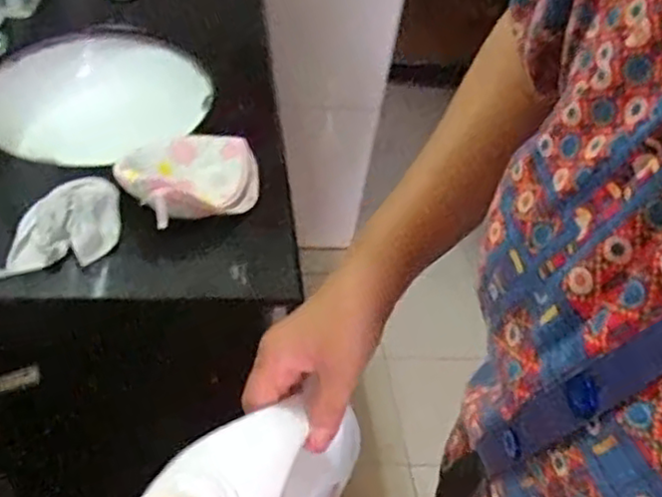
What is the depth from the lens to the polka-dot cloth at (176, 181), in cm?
90.9
